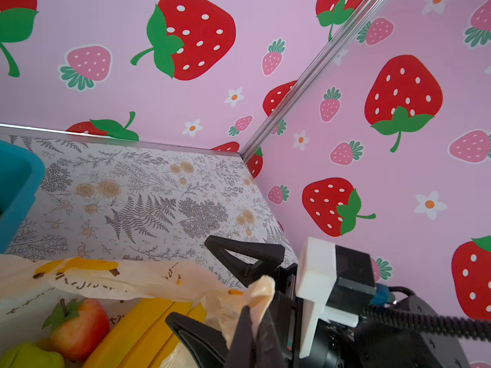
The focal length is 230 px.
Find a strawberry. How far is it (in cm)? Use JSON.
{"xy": [330, 199], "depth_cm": 71.8}
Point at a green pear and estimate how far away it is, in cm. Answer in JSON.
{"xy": [28, 363], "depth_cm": 23.6}
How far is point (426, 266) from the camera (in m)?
0.569
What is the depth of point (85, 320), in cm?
29.7
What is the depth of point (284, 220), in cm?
82.9
